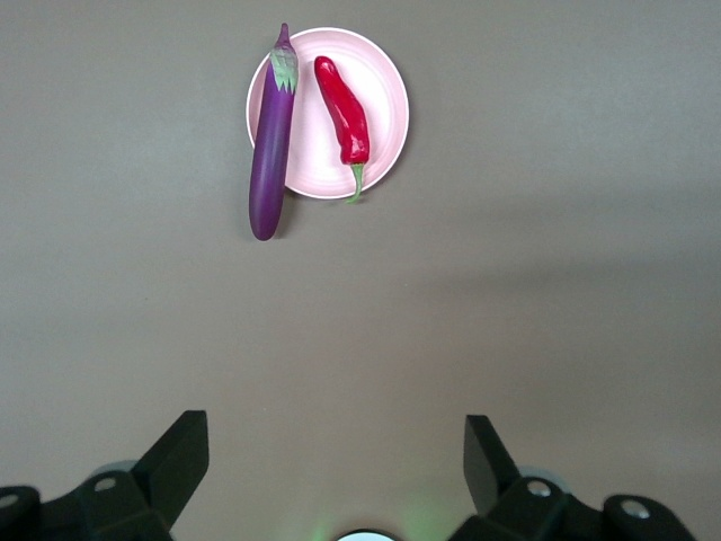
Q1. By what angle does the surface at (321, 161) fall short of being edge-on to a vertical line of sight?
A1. 88°

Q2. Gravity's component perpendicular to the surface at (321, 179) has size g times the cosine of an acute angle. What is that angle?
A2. 22°

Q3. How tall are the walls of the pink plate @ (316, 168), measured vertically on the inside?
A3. 0.9 inches

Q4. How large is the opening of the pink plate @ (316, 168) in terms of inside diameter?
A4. 7.3 inches

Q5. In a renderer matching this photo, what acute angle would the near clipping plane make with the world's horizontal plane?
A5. 13°

